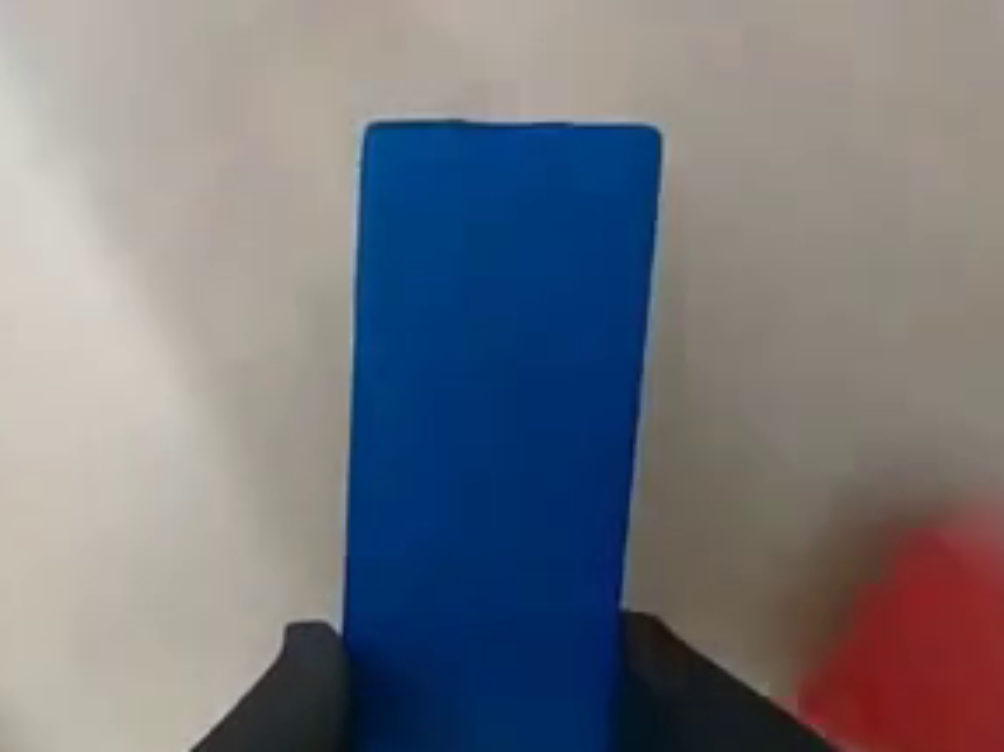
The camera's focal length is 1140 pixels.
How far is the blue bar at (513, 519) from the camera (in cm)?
9.4
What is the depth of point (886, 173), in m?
0.126
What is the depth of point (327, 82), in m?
0.133
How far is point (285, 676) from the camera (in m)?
0.092
